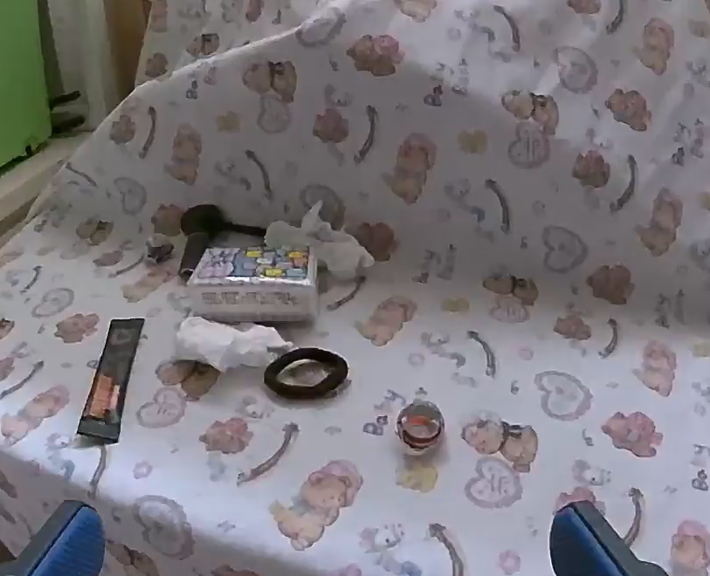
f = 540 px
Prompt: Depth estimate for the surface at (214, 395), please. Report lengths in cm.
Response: Approx. 27.0 centimetres.

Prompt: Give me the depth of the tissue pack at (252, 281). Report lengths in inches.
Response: Approx. 11.9 inches.

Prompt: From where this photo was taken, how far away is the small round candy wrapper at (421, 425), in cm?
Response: Approx. 23.8 centimetres.

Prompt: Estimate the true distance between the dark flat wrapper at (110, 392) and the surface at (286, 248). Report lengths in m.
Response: Approx. 0.140 metres.

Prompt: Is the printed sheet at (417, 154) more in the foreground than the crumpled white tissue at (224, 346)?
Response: No.

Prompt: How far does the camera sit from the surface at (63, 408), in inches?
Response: Approx. 10.2 inches.

